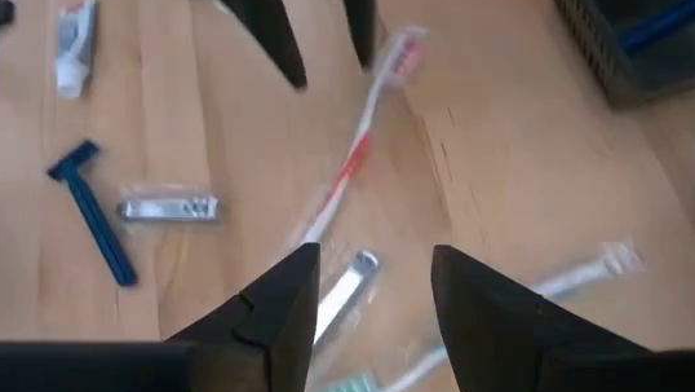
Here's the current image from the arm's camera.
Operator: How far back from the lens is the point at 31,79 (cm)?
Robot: Approximately 34 cm.
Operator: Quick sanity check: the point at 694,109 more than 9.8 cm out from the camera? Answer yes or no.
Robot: yes
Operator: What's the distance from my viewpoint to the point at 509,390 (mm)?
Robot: It's roughly 69 mm from the lens.
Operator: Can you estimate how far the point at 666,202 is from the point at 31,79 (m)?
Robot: Somewhere around 0.45 m.
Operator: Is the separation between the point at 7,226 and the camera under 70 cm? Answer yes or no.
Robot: yes
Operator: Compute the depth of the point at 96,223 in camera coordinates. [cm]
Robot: It's roughly 27 cm from the lens.
